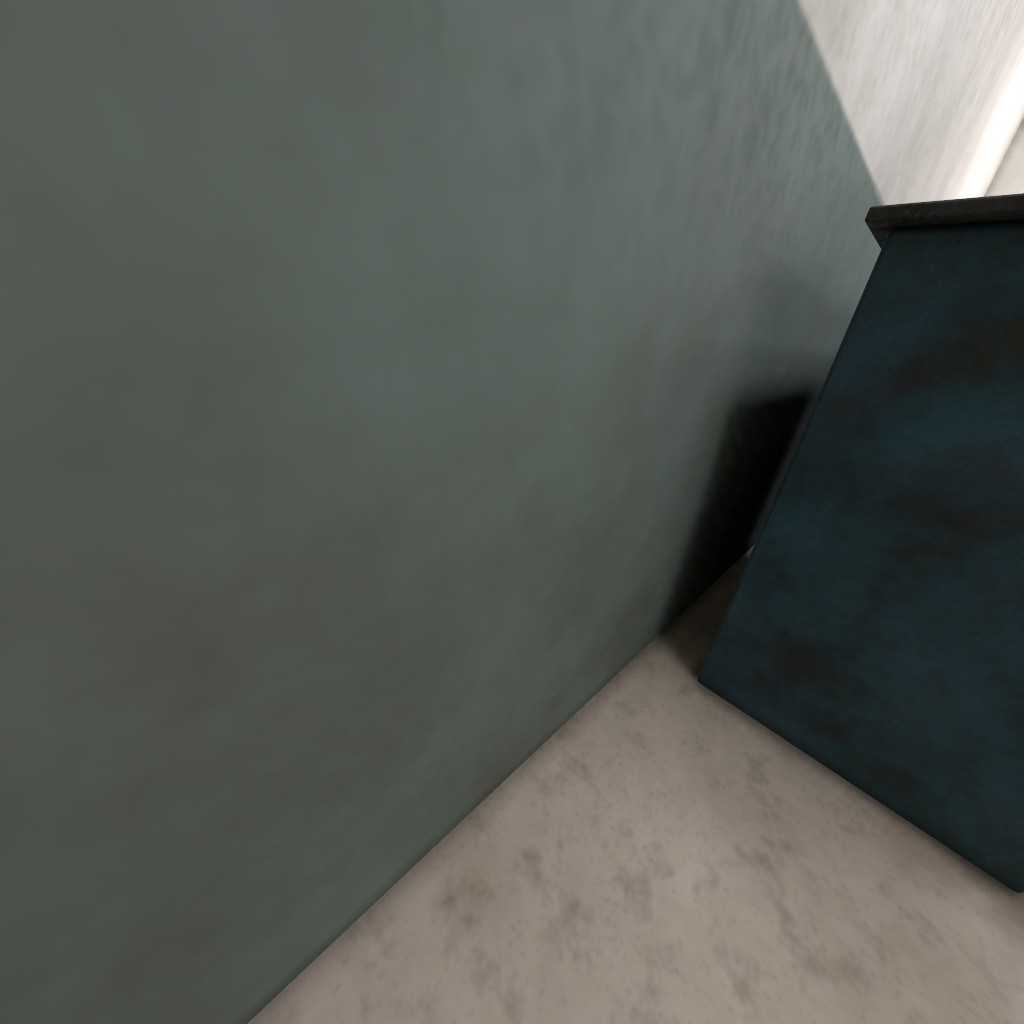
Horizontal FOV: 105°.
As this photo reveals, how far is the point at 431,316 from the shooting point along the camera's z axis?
11.95 inches

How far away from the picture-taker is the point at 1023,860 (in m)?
0.664

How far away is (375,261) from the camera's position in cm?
26.2

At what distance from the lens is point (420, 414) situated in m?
0.330

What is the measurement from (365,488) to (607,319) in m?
0.335

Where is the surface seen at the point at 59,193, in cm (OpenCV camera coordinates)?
(-19.4, -13.7, 16.7)

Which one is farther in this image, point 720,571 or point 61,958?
point 720,571

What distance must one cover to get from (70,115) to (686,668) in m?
1.281

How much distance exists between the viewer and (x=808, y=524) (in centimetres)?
76.6

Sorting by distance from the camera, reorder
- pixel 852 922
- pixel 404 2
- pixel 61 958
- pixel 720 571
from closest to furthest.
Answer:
pixel 404 2, pixel 61 958, pixel 852 922, pixel 720 571

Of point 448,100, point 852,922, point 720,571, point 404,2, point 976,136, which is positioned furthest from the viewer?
point 976,136

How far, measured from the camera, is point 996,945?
0.621 metres

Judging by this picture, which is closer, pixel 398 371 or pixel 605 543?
pixel 398 371

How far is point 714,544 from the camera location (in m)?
1.239

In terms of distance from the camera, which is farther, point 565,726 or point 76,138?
point 565,726

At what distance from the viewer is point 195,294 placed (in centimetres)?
20.8

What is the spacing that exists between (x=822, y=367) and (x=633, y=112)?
1.375m

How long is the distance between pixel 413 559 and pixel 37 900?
33.9 cm

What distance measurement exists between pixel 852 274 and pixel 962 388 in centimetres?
82.5

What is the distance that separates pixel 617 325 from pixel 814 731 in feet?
3.167

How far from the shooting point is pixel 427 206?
271 mm

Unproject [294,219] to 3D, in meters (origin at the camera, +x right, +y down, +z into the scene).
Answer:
(-0.125, -0.168, 0.224)

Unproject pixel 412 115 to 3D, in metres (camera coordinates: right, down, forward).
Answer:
(-0.062, -0.249, 0.245)
